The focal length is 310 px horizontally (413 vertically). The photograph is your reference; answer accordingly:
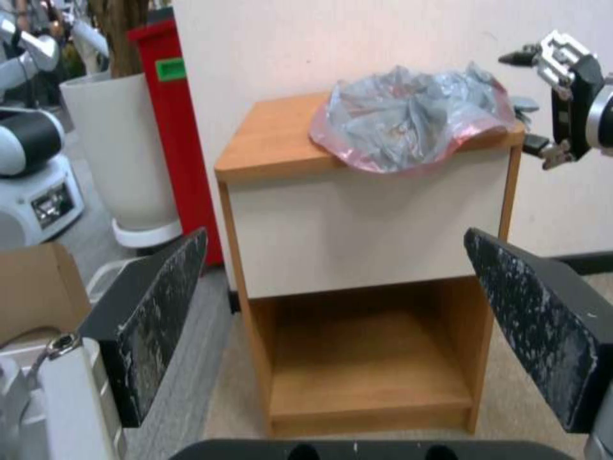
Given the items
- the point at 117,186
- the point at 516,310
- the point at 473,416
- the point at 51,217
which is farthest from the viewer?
the point at 51,217

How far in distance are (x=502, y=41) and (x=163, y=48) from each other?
2.617 feet

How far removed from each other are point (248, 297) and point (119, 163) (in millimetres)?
777

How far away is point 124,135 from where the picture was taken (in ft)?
3.165

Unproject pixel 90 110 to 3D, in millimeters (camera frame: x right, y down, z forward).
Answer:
(-660, -277, 933)

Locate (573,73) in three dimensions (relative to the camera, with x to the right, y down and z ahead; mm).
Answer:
(285, -127, 331)

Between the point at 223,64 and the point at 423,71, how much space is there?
0.432 m

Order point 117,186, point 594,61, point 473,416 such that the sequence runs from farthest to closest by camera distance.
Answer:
point 117,186 > point 473,416 > point 594,61

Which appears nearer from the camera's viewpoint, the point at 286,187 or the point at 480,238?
the point at 480,238

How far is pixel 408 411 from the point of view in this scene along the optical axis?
1.845ft

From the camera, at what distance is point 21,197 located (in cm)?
126.3

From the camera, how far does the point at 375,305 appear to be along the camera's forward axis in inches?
29.32

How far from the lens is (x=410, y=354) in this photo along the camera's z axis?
0.630 m

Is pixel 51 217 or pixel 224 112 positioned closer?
pixel 224 112

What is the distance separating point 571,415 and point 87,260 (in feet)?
4.977

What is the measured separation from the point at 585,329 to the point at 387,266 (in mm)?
382

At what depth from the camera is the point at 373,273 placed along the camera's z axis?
0.452 metres

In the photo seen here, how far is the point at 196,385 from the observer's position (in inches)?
28.57

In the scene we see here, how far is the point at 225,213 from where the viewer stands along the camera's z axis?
42.8 centimetres

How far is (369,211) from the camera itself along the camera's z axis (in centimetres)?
41.4

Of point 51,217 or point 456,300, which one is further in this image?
point 51,217

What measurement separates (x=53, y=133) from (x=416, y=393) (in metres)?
1.607

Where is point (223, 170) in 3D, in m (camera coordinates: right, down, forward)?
(-0.106, -0.058, 0.390)
